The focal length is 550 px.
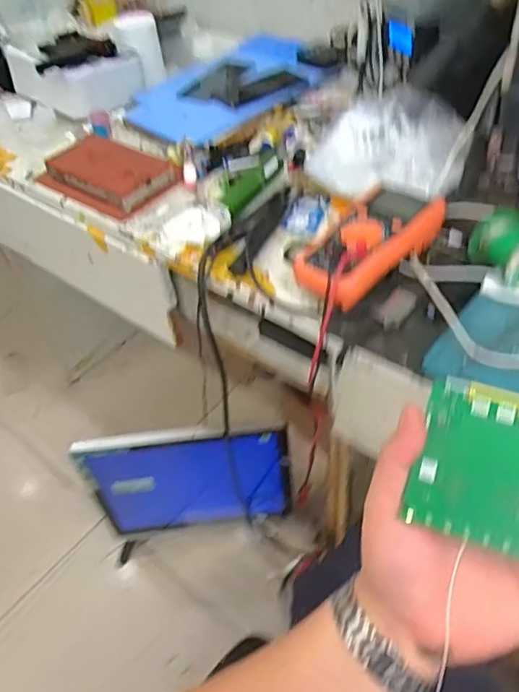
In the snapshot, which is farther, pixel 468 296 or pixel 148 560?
pixel 148 560

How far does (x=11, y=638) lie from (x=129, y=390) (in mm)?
708

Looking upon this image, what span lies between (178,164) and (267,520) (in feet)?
2.607

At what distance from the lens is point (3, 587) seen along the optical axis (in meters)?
1.193

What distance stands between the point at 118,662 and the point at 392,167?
1.119 metres

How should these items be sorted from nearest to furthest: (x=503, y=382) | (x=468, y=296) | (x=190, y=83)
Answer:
(x=503, y=382)
(x=468, y=296)
(x=190, y=83)

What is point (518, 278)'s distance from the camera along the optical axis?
565 millimetres

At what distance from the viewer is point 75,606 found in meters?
1.193

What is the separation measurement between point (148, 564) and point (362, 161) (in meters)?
0.966

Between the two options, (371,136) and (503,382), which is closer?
(503,382)

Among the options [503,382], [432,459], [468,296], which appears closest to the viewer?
[432,459]

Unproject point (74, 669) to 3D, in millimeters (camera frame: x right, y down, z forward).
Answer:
(-392, 686, 1163)

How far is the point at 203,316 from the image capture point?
2.234 ft

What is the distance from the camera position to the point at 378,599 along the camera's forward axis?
0.315 metres

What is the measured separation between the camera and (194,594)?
1.218m

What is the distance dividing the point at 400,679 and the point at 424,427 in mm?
144

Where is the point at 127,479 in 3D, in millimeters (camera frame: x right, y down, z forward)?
(-252, 255, 1049)

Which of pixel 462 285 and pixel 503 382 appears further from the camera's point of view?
pixel 462 285

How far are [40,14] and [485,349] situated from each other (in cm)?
103.0

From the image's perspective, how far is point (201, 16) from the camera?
52.21 inches

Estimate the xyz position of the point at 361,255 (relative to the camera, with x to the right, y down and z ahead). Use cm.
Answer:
(10.5, -9.4, 57.1)

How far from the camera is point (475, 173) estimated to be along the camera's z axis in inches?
25.72

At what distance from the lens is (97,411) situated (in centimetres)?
164.3
